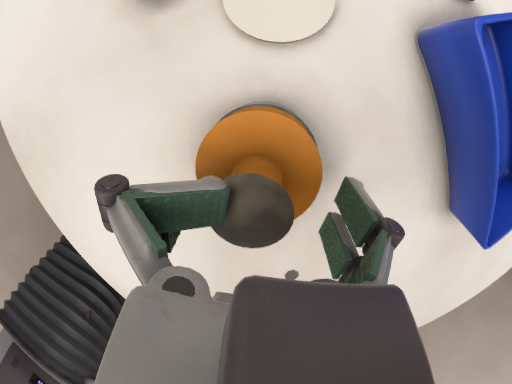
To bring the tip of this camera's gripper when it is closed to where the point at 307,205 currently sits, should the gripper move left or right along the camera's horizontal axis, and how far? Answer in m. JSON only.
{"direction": "right", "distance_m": 0.030}

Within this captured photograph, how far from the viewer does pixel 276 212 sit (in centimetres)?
9.9

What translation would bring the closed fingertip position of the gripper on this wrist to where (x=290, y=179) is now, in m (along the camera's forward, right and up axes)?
(0.003, 0.017, 0.013)

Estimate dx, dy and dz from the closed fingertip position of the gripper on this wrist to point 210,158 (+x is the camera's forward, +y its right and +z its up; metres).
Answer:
(0.002, -0.036, 0.026)

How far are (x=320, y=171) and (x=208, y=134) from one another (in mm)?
76

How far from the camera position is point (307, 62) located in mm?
148

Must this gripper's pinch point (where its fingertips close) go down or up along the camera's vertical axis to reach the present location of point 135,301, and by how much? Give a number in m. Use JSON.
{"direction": "down", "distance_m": 0.020}

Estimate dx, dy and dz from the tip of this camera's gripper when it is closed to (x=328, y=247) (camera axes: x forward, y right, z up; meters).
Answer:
(0.001, 0.043, -0.034)

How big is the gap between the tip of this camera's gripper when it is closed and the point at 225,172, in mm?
32

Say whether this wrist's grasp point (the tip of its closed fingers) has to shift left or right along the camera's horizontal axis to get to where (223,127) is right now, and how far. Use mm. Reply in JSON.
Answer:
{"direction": "left", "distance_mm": 26}

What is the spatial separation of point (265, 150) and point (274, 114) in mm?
23

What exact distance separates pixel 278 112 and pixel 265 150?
0.102 feet

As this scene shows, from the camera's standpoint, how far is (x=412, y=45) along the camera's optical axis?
0.404ft

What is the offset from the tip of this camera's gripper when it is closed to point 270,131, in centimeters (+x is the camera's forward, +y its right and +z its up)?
(-1.1, 0.3, 4.1)

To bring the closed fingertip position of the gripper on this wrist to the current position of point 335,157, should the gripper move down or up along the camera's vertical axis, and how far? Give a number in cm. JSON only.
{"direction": "up", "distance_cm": 3.6}

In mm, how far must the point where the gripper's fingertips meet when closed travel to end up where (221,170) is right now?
35

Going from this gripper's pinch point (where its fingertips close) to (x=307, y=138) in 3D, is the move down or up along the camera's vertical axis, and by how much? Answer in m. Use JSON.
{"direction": "up", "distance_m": 0.037}

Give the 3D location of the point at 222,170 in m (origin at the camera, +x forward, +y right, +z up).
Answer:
(0.141, -0.022, 0.014)

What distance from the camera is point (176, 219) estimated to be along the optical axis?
8.5 cm

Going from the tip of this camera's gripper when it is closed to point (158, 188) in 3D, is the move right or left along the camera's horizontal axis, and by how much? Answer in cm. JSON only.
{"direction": "left", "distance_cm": 4.4}
